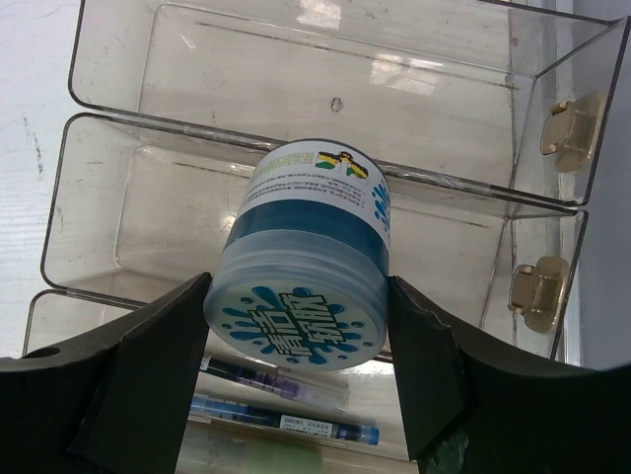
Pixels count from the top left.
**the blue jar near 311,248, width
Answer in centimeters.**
5.7 cm

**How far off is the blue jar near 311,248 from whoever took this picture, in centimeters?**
11.8 cm

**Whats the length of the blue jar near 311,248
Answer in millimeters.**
92 mm

